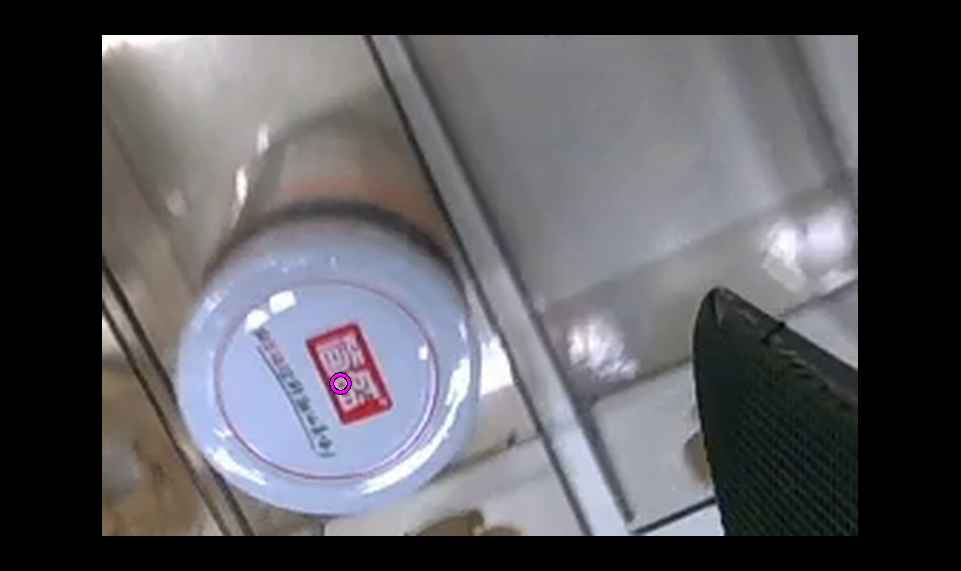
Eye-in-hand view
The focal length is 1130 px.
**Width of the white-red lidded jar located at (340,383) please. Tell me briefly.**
The breadth of the white-red lidded jar located at (340,383) is about 6.0 centimeters.

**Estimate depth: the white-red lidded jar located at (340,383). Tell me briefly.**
The white-red lidded jar located at (340,383) is at a depth of 22.8 centimeters.

